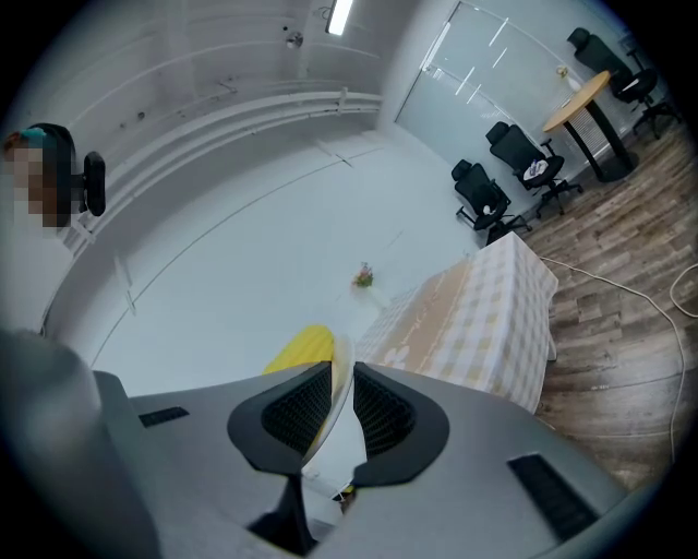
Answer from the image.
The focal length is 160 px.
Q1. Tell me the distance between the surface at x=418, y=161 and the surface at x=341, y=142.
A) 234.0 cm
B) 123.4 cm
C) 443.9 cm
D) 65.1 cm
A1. B

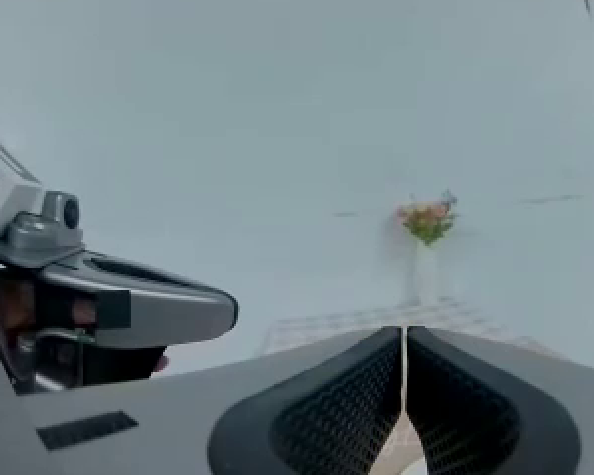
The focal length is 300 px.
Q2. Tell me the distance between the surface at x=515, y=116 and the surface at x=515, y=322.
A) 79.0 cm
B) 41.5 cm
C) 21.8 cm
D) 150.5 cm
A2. A

